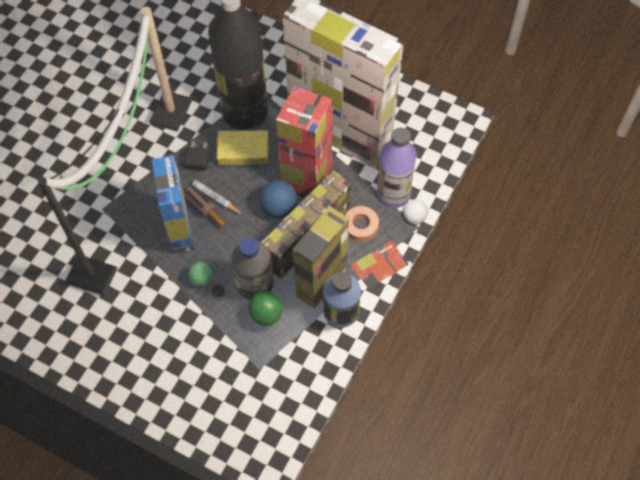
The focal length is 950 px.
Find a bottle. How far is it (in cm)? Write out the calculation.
Pixel: (239, 65)
Edges: (214, 66), (263, 62)
Span in pixels = √((263 - 214)² + (66 - 62)²) = 49 px
Physical span ≈ 8.3 cm
Distance from the camera = focal length · physical span / span in pixels = 950 · 8.3 / 49 = 160.9 cm
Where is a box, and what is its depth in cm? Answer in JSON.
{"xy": [320, 255], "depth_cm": 145.7}
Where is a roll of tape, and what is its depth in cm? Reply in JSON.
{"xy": [367, 216], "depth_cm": 166.7}
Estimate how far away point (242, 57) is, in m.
1.582
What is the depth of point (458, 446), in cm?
213.0
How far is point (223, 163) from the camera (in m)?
1.723
